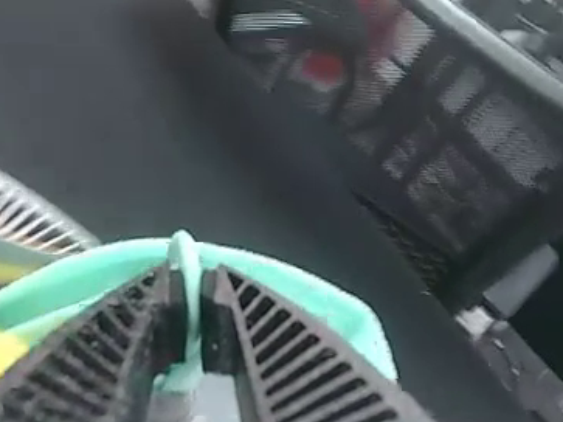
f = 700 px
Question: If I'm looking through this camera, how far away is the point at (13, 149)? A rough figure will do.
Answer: about 0.46m

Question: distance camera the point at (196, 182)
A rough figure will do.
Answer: about 0.52m

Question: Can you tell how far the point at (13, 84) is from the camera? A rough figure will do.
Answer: about 0.50m

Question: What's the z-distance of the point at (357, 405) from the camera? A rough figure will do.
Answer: about 0.10m

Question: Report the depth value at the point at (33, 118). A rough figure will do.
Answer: about 0.48m

